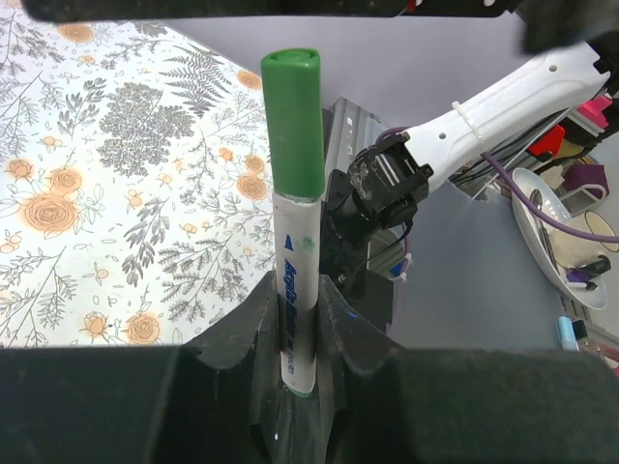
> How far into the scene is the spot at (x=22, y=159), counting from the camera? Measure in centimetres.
The camera is 36.4 cm from the spot at (x=22, y=159).
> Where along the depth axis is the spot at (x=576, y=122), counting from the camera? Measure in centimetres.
I'd say 121.8 cm.
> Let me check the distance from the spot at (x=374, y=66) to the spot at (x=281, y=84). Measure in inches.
~24.8 in
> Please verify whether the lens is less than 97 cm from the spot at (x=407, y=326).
yes
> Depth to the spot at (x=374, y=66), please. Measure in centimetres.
Depth: 63.4 cm.
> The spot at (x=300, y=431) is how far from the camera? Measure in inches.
Looks like 13.9 in.
